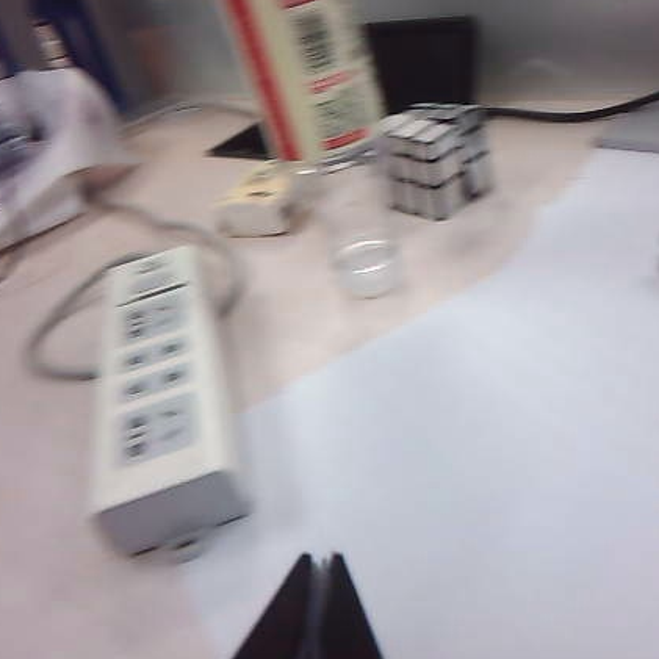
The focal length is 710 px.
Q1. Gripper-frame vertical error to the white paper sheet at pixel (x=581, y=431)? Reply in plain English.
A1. The gripper's vertical error to the white paper sheet at pixel (x=581, y=431), expressed in its own frame, is 124 millimeters down.

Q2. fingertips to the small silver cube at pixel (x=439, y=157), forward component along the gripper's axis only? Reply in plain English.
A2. The gripper's remaining advance to be level with the small silver cube at pixel (x=439, y=157) is 375 millimeters.

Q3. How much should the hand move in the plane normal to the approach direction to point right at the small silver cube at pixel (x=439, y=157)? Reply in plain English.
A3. The alignment correction needed for the small silver cube at pixel (x=439, y=157) in the gripper's own frame is 35 millimeters right and 88 millimeters down.

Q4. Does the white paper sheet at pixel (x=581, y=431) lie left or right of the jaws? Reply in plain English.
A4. Aligning the TCP with the white paper sheet at pixel (x=581, y=431) requires a shift to the right.

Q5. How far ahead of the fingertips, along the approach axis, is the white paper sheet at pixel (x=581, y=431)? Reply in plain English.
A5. Along where the gripper points, the separation between its tips and the white paper sheet at pixel (x=581, y=431) is 159 millimeters.

